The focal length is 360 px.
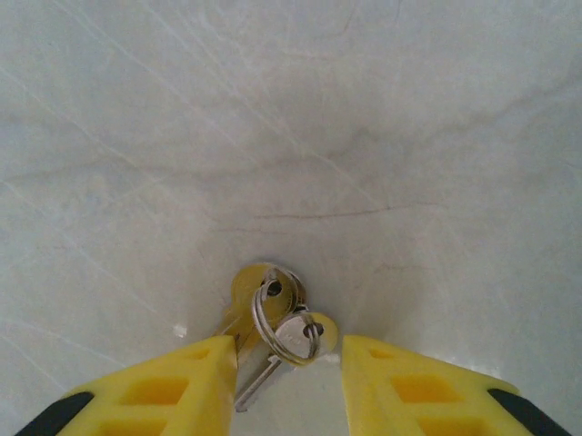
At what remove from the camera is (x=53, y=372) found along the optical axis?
0.101 meters

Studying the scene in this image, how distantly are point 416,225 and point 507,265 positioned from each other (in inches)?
0.95

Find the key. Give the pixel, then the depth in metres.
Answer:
(296,334), 0.089 metres

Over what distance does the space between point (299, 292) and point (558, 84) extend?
0.073 m

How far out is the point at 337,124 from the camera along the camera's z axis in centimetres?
7.9

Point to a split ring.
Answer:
(269, 318)

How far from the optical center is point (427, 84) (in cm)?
7.6

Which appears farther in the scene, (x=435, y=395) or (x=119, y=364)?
(x=119, y=364)

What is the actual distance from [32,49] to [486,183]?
0.353 ft

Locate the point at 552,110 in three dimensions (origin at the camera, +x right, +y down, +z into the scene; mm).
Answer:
(57, -23, 75)

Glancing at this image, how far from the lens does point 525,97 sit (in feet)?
0.247

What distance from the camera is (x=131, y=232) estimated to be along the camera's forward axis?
0.293ft

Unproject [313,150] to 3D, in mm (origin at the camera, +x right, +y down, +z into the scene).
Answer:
(6, -16, 81)

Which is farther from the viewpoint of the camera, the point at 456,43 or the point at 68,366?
the point at 68,366

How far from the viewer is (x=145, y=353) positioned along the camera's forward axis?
0.098m

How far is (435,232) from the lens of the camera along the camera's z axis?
0.084 metres

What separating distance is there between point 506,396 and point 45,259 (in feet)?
0.354

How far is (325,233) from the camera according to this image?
8.6 centimetres

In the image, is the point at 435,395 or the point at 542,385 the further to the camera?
the point at 542,385
